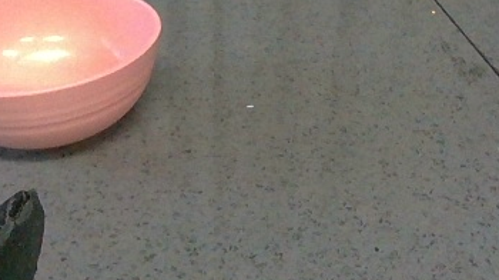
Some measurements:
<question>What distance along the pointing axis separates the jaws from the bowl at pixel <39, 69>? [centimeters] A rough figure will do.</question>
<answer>~25 centimeters.</answer>
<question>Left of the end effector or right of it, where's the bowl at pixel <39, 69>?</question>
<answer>Left.</answer>
